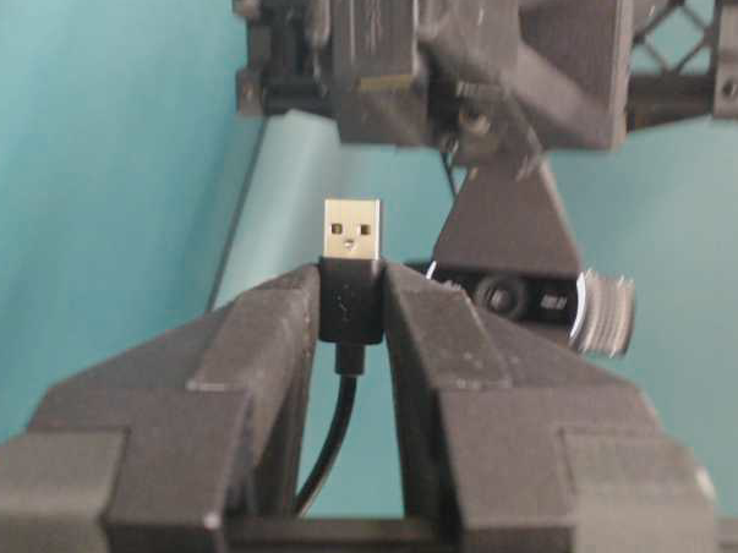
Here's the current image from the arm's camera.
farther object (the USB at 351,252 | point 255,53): Point 255,53.
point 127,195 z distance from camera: 0.354 m.
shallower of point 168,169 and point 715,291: Point 168,169.
